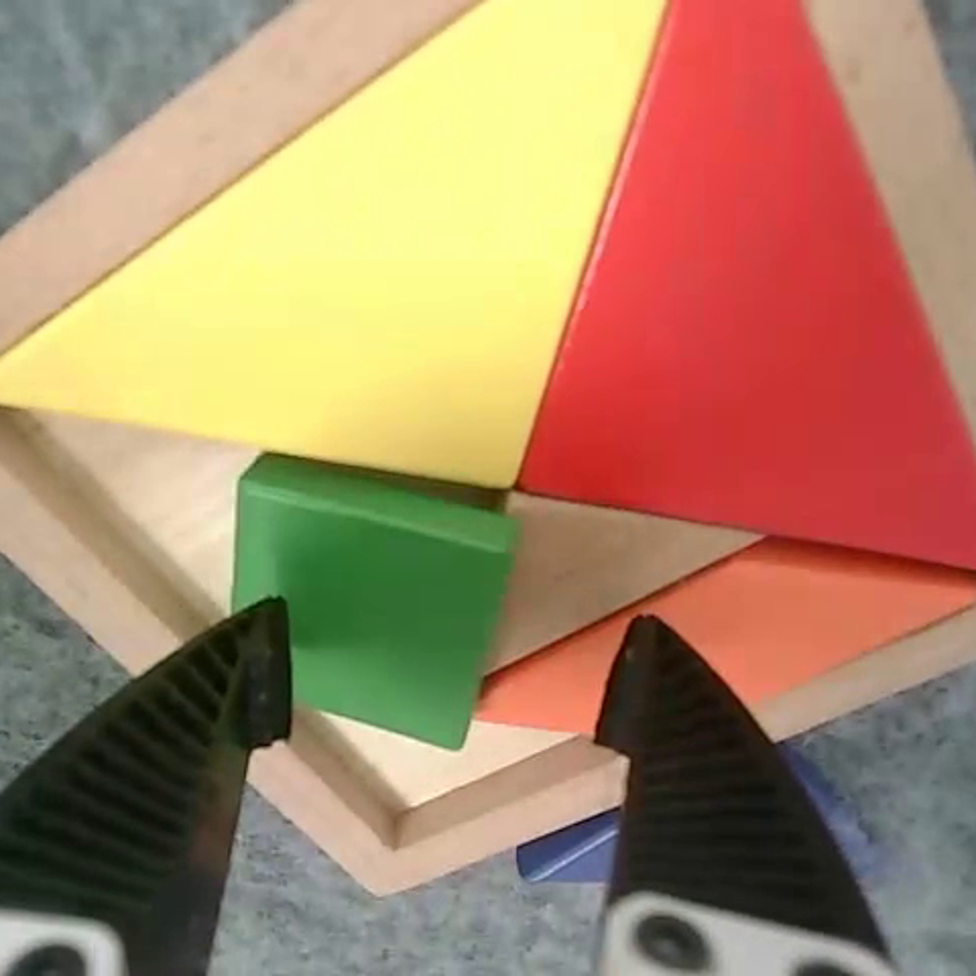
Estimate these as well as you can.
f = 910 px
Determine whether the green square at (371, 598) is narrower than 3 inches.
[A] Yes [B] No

[A]

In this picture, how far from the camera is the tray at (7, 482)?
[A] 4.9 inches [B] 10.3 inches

[A]

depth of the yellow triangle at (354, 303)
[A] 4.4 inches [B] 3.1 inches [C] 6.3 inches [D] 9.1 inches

[A]

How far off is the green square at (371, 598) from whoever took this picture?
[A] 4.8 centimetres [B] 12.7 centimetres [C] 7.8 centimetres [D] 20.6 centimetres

[B]

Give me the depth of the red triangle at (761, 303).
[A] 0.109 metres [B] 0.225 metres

[A]

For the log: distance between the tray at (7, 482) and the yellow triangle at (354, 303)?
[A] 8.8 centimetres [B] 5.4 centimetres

[B]

